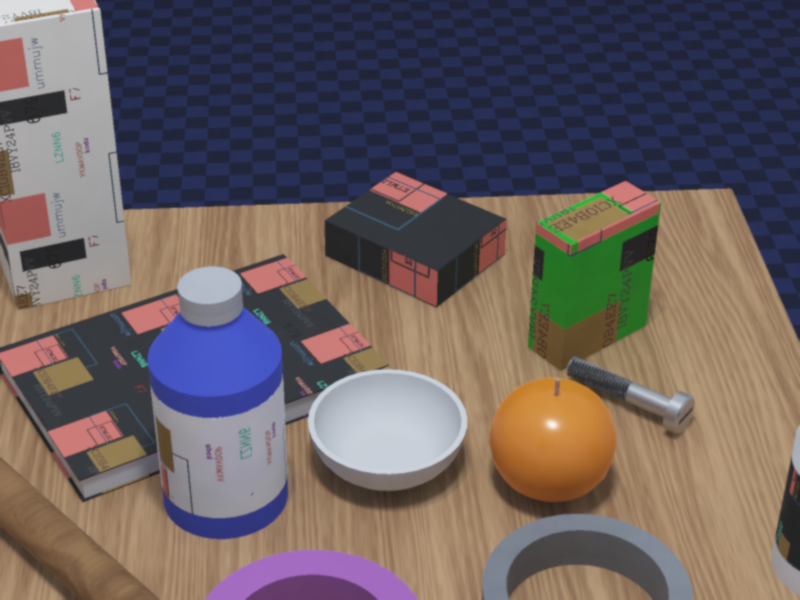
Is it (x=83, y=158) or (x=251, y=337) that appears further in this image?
(x=83, y=158)

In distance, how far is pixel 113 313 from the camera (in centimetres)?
93.9

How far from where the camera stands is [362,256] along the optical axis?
0.99 m

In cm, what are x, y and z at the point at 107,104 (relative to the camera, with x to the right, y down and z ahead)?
(-16.5, -11.0, 91.3)

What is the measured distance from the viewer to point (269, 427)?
78.8 centimetres

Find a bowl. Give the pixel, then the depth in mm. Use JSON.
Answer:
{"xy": [387, 428], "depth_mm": 877}

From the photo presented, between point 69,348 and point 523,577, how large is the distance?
0.30 metres

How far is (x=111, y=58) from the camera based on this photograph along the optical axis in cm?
299.6

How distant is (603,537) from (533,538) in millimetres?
35

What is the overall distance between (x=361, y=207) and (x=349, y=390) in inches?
6.78

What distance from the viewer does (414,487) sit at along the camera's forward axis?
2.776ft

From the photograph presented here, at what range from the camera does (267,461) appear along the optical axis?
0.80m

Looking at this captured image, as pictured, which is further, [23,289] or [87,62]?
[23,289]

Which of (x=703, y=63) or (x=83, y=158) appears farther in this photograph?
(x=703, y=63)

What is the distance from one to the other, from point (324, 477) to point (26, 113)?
262 millimetres

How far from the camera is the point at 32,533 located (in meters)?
0.79

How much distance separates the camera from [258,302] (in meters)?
0.95

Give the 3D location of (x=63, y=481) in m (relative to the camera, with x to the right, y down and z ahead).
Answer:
(-0.177, 0.095, 0.848)
